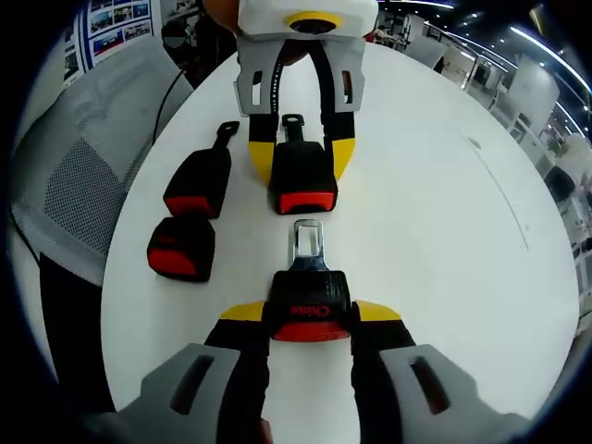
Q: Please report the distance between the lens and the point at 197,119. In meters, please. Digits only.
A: 0.259
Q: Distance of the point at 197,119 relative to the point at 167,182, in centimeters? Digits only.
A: 14.5
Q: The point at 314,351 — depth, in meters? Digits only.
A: 0.113
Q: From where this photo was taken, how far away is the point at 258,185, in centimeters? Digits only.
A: 18.7
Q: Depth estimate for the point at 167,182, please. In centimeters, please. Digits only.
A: 18.6
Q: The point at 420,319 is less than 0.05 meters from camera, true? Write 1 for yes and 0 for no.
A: 0
